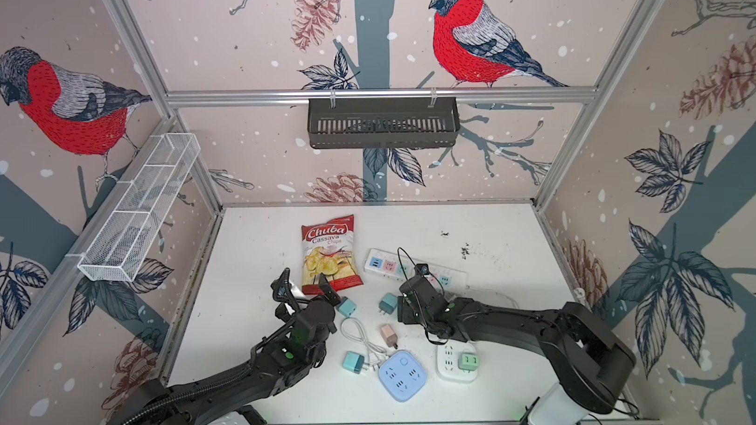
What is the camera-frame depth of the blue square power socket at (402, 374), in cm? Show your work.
Physical size ≈ 10.6 cm
Edge pixels: (387, 389), (418, 358)
Size in the image = sqrt((418 - 387)^2 + (389 - 358)^2) = 44 px
Focal length ≈ 340 px
Depth = focal length * physical size / size in the image = 340 * 10.6 / 44 = 81.9 cm
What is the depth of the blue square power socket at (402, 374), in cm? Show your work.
Physical size ≈ 10.3 cm
Edge pixels: (386, 358), (418, 389)
Size in the image = sqrt((418 - 386)^2 + (389 - 358)^2) = 45 px
Depth = focal length * physical size / size in the image = 340 * 10.3 / 45 = 77.8 cm
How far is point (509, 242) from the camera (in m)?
1.12
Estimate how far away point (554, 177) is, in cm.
115.9
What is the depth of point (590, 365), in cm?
46.1
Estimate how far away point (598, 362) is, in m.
0.47
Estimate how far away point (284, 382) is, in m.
0.60
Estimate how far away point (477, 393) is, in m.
0.82
